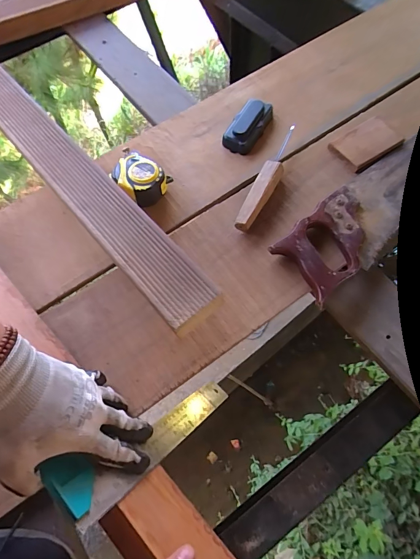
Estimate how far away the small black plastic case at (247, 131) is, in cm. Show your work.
Edges: (265, 102), (231, 152)
Real span parallel to the image plane ≈ 10.3 cm
Span in pixels = √((265 - 231)² + (152 - 102)²) = 60 px
Focal length ≈ 350 px
Distance from the camera = focal length × real span / span in pixels = 350 × 10.3 / 60 = 60.1 cm
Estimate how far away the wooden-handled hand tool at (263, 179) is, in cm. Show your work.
Edges: (295, 126), (236, 228)
Real span parallel to the image plane ≈ 18.2 cm
Span in pixels = √((295 - 236)² + (228 - 126)²) = 118 px
Distance from the camera = focal length × real span / span in pixels = 350 × 18.2 / 118 = 54.0 cm
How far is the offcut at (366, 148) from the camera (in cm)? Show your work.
Edges: (341, 158), (390, 126)
Real span parallel to the image plane ≈ 9.4 cm
Span in pixels = √((390 - 341)² + (158 - 126)²) = 59 px
Distance from the camera = focal length × real span / span in pixels = 350 × 9.4 / 59 = 55.8 cm
